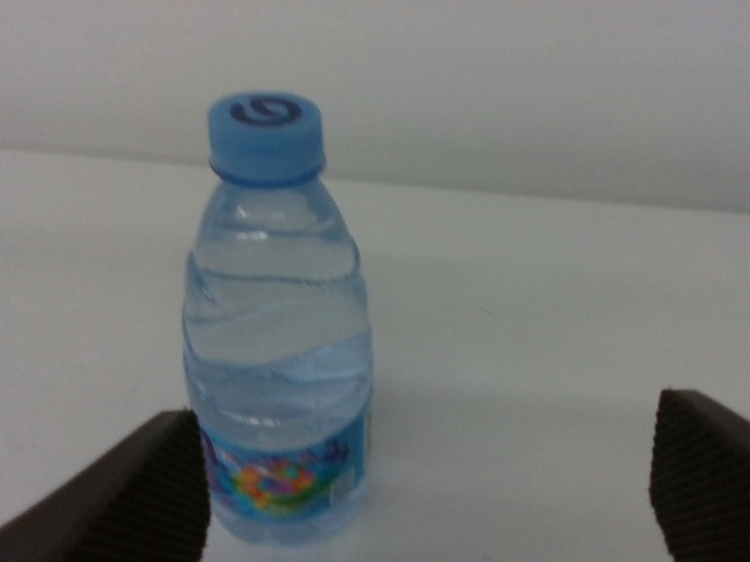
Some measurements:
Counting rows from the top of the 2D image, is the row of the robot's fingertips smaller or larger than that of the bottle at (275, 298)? The row number is larger for the robot's fingertips.
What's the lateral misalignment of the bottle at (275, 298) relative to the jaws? Estimate: 4.4 centimeters to the left.
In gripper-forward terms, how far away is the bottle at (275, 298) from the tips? Close to 9.6 centimeters.
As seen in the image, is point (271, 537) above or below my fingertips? In the image, point (271, 537) is below the fingertips.
